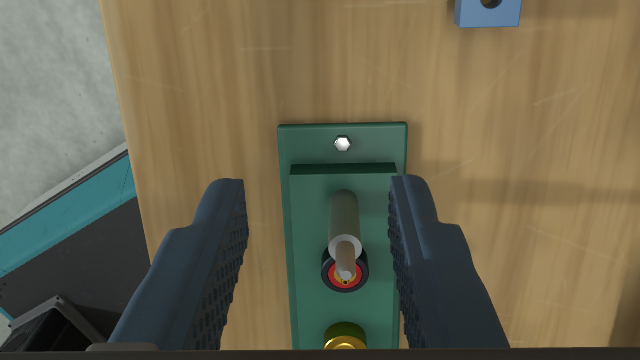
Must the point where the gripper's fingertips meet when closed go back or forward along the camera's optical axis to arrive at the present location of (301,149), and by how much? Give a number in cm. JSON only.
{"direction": "forward", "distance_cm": 10.4}

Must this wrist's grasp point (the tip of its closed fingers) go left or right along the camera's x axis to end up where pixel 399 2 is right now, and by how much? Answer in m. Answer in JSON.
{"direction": "right", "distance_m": 0.036}

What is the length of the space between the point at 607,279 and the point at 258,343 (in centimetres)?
20.4

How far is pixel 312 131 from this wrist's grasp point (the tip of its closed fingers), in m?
0.105

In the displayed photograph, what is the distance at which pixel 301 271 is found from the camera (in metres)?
0.284

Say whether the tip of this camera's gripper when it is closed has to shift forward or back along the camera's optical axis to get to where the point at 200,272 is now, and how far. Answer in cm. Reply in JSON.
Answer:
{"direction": "back", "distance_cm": 4.7}

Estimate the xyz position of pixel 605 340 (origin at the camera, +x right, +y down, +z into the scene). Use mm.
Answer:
(170, 95, 322)

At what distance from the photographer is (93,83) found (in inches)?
42.79

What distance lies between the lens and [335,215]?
241 mm

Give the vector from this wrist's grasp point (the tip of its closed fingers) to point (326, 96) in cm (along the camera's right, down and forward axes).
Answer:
(0.4, -4.8, 9.7)

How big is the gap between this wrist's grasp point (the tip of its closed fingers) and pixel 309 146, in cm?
10.6

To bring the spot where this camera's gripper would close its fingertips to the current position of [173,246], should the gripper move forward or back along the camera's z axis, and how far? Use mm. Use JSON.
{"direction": "back", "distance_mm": 38}

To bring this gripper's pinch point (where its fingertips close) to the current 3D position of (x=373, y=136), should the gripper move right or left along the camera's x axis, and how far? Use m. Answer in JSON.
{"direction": "right", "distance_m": 0.027}

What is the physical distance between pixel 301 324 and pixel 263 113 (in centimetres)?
11.8

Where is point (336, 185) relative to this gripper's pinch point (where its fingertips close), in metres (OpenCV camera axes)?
(0.009, -0.005, 0.098)

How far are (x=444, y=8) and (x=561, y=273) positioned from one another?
6.39 inches

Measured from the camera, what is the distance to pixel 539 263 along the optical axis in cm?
29.9

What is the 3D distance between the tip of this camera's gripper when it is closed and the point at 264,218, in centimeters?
13.1

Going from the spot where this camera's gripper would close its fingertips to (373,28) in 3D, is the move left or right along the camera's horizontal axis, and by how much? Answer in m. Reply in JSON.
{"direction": "right", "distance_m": 0.025}

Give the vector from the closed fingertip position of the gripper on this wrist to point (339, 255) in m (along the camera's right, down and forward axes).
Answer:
(0.009, 0.022, 0.053)
